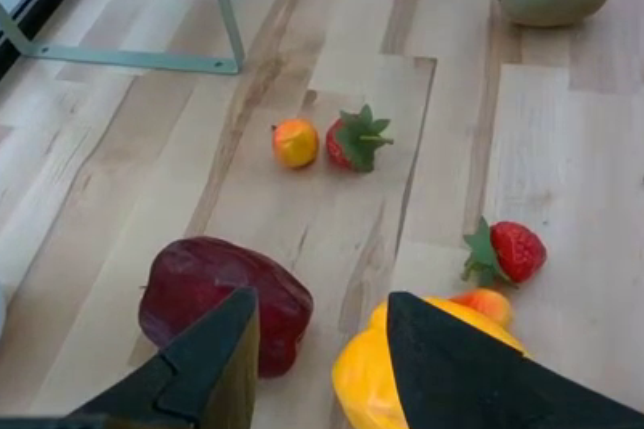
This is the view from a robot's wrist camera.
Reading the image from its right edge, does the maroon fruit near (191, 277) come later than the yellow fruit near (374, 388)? yes
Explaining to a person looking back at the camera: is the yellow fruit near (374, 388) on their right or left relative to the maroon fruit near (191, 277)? left
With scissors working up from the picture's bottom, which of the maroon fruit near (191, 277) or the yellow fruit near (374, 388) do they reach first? the yellow fruit
